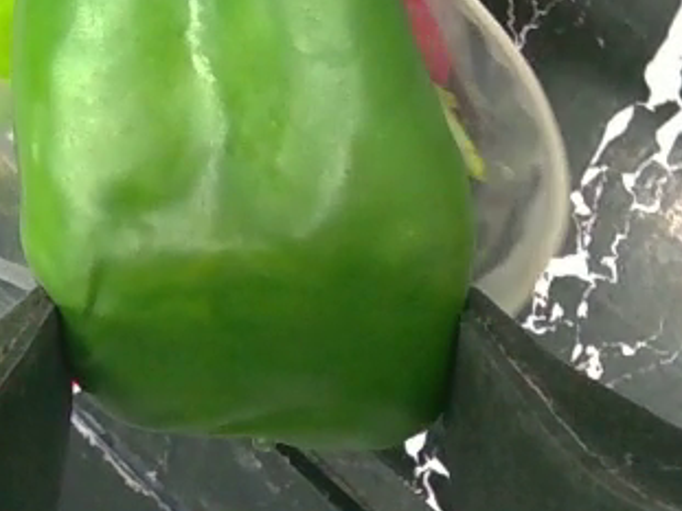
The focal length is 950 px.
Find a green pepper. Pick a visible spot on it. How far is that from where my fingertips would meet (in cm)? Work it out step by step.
Where the fingertips would meet: pixel (261, 307), depth ≈ 14.9 cm
Green pepper: pixel (242, 169), depth ≈ 12.4 cm
Ahead = object depth - fingertip depth = 12.4 - 14.9 = -2.5 cm
Right of the fingertips ≈ -0.2 cm
Down from the fingertips ≈ -2.1 cm
Distance = √(ahead² + right² + down²) = √((-2.5)² + (-0.2)² + (-2.1)²) = 3.3 cm
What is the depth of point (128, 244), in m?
0.126
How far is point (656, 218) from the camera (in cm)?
28.8
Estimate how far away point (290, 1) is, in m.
0.125
